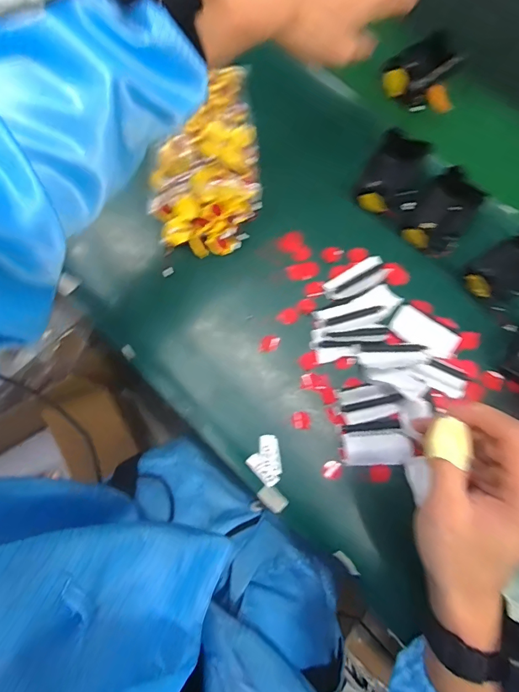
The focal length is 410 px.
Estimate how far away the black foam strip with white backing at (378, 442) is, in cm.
35.1
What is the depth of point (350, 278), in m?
0.388
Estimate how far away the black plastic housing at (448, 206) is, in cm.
38.8
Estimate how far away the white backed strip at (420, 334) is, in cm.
37.5
